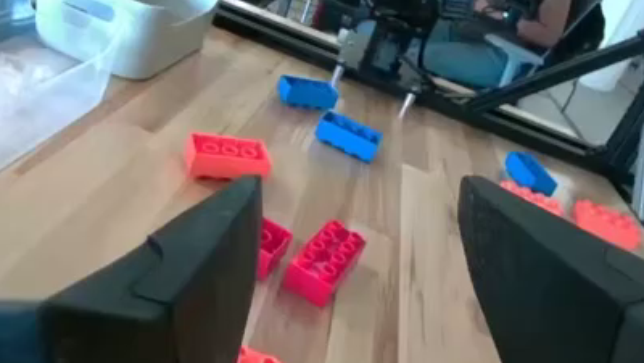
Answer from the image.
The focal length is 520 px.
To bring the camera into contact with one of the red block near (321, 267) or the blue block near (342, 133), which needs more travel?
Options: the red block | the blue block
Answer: the blue block
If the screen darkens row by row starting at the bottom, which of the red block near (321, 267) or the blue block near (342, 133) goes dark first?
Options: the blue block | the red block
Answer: the red block
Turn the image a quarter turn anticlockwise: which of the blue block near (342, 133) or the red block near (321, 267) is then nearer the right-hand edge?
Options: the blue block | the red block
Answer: the red block
